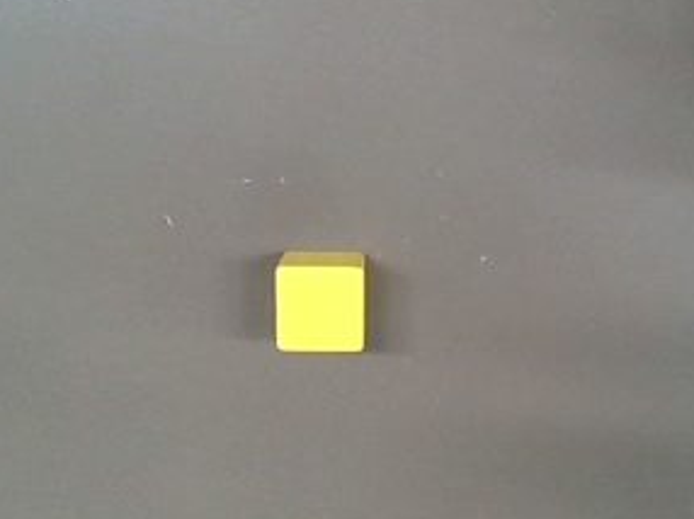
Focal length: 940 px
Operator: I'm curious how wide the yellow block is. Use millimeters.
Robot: 50 mm
